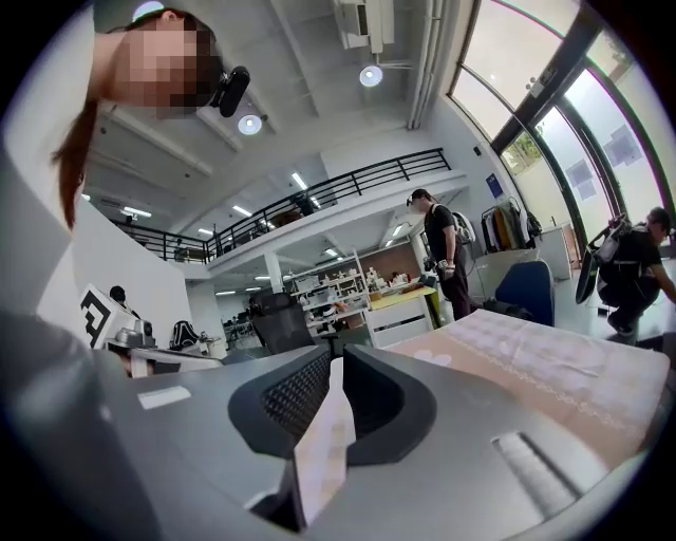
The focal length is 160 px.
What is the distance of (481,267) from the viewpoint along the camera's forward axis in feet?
7.835

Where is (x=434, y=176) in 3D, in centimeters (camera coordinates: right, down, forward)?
(232.9, -216.4, 316.2)

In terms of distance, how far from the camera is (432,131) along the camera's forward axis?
3.348 metres

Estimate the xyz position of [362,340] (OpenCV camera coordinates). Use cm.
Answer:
(46.5, 133.9, 272.9)

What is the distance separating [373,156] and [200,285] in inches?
293.24

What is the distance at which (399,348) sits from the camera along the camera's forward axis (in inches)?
22.37

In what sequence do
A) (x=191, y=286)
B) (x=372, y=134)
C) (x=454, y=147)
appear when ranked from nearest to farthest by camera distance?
(x=454, y=147) < (x=372, y=134) < (x=191, y=286)

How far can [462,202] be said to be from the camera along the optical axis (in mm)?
3598

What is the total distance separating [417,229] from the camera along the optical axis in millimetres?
6654

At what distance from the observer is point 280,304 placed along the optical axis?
148.4 centimetres

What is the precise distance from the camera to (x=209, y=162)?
4.119 metres

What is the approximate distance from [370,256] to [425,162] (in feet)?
15.611

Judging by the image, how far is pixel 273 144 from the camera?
13.639 ft

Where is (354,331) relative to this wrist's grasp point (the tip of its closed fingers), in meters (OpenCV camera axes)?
(0.397, 1.408, 3.369)

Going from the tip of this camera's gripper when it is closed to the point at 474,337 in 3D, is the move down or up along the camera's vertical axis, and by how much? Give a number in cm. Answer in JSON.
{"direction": "down", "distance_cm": 18.2}

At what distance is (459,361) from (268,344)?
1340 millimetres

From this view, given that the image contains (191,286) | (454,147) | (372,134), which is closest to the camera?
(454,147)

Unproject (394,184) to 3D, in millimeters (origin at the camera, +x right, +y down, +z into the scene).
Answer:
(1457, -2115, 3660)

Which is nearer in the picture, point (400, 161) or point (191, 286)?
point (400, 161)

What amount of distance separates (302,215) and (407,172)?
3060 mm

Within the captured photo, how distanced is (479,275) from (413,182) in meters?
2.464

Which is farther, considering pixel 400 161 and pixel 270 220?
pixel 270 220

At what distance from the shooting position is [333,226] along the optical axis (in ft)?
11.829

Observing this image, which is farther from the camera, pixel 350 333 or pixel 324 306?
pixel 324 306

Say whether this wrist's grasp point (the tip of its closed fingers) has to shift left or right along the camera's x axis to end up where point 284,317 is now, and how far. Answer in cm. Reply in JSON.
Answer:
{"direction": "left", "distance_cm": 49.6}

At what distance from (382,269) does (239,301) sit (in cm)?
754.0

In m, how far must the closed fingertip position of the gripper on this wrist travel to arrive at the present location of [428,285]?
1.800
